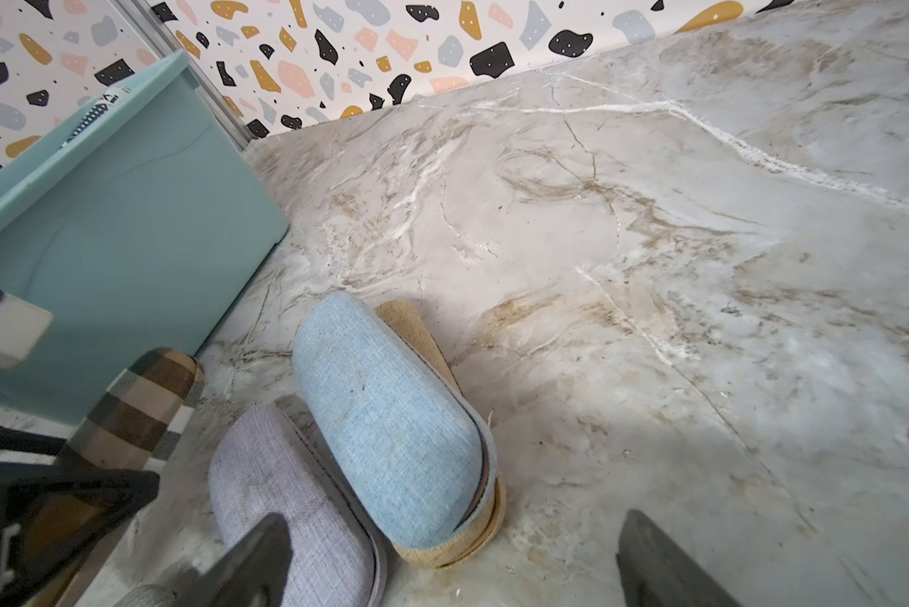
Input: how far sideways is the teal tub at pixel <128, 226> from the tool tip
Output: Measured left/right from the fingertips, the teal tub at pixel <128, 226> sits 27.0 centimeters to the left.
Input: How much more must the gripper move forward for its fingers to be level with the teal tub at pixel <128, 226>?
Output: To be level with the teal tub at pixel <128, 226>, the gripper must still advance 24.6 centimeters.
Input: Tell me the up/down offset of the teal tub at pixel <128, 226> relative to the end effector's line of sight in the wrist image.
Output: Looking through the wrist camera, the vertical separation between the gripper's forward line and the teal tub at pixel <128, 226> is 0.9 centimeters up.
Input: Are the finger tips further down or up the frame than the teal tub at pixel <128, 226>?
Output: In the frame, the finger tips appear further down.
